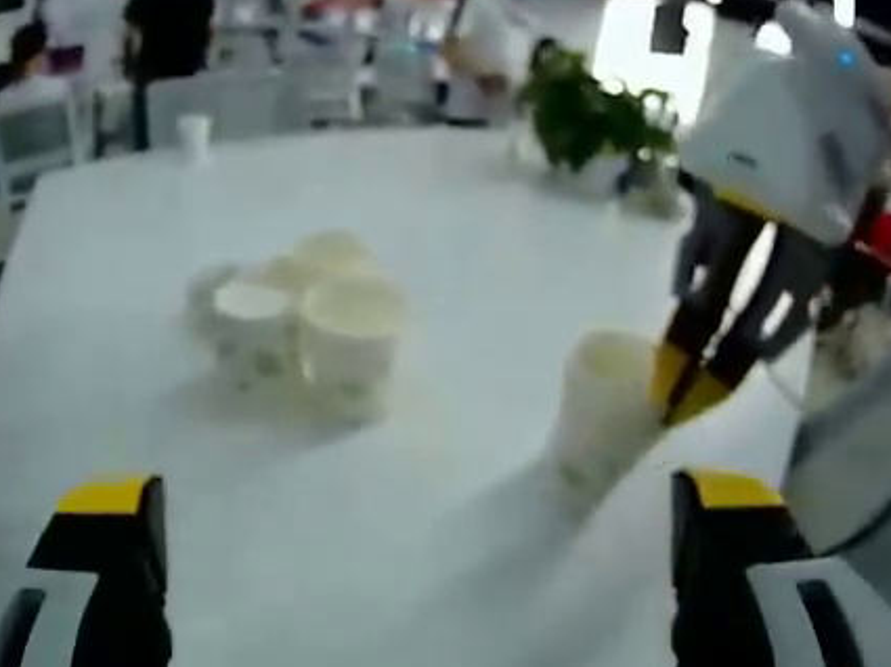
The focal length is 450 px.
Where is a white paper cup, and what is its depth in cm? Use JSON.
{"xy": [353, 317], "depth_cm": 28.0}
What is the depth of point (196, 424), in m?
0.281
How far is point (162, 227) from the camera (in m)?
0.545
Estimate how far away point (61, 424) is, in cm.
24.9
